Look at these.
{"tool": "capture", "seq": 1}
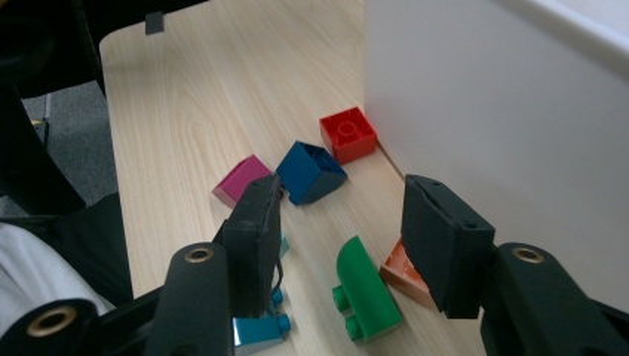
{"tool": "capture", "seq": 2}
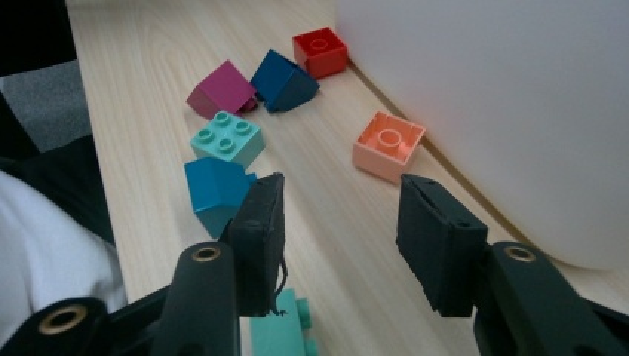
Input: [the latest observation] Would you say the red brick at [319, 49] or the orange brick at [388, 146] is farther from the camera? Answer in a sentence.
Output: Looking at the red brick at [319, 49] and the orange brick at [388, 146], the one further back is the red brick.
